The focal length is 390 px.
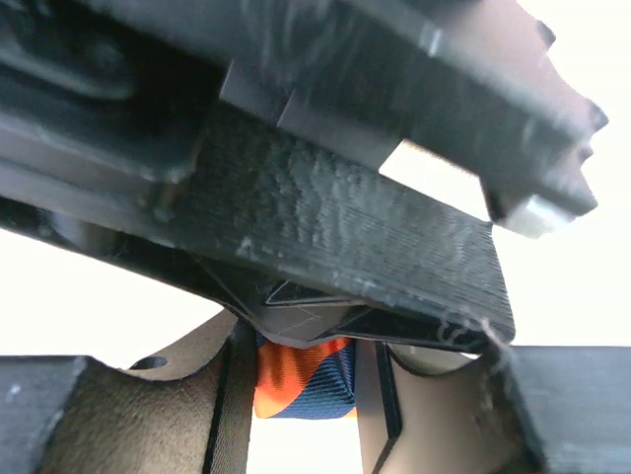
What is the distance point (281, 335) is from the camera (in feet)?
0.324

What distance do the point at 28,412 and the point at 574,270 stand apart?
0.579ft

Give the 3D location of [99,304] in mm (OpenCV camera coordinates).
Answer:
(-86, 26, 153)

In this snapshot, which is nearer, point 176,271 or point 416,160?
point 176,271

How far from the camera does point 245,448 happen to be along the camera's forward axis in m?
0.096

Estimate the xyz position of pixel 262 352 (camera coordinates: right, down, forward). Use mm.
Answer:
(-18, 37, 128)

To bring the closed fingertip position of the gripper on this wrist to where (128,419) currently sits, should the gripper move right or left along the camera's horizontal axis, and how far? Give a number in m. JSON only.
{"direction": "left", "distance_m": 0.017}

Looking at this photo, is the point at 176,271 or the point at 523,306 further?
the point at 523,306

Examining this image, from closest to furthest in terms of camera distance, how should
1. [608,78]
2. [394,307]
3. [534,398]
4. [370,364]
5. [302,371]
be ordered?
[534,398], [394,307], [370,364], [302,371], [608,78]

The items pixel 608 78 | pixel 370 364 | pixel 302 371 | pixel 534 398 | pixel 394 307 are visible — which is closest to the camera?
pixel 534 398

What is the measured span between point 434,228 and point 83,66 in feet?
0.171

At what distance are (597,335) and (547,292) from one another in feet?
0.091

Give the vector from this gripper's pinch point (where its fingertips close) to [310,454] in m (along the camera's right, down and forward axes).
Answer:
(0.001, 0.070, 0.008)

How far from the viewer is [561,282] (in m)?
0.154

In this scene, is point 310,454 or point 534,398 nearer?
point 534,398

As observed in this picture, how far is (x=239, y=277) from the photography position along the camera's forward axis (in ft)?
0.268

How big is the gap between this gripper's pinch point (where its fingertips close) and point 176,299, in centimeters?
5.2

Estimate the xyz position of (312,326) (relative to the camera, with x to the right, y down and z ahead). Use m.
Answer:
(-0.001, 0.021, 0.094)

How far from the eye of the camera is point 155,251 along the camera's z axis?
6.9 centimetres

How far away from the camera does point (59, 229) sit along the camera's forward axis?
5.3 centimetres

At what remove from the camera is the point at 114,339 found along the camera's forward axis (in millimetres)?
154

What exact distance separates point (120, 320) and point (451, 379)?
14.4 centimetres

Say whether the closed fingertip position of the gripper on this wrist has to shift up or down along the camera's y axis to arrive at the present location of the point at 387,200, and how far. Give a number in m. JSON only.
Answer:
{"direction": "up", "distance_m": 0.024}

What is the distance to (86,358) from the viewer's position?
3.4 cm

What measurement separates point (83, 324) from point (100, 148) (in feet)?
0.471

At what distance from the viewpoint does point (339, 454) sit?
0.517ft
